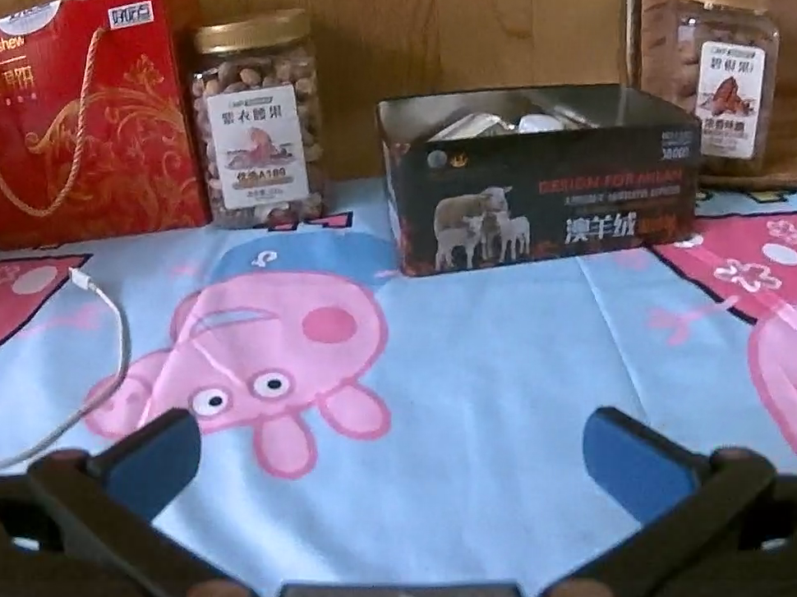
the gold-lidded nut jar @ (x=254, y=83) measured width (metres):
0.088
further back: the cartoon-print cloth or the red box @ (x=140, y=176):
red box
